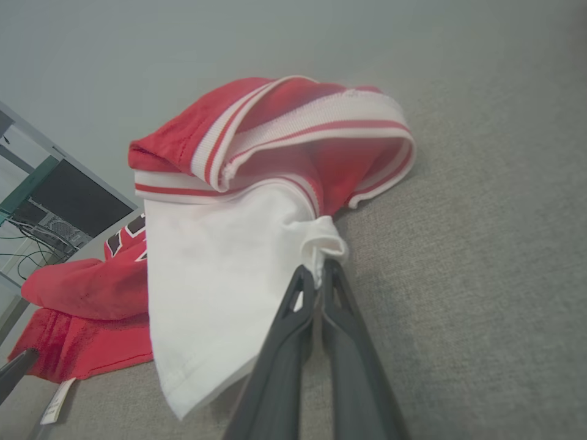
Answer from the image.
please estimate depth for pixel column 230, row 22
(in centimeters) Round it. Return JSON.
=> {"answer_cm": 53}
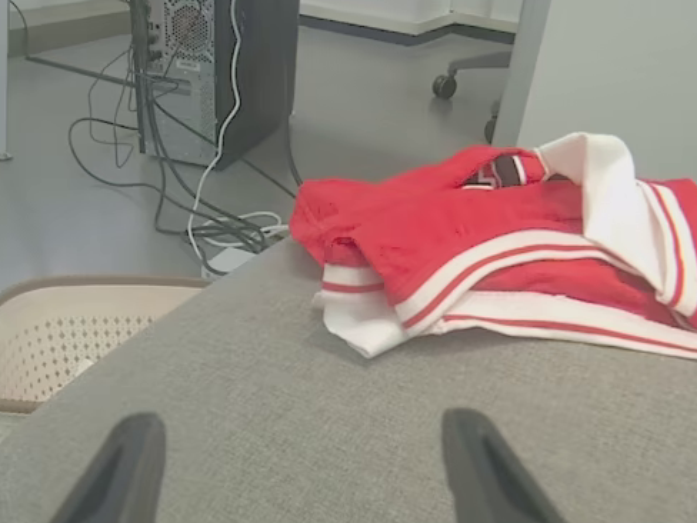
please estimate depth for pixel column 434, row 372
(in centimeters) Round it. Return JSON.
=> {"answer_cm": 30}
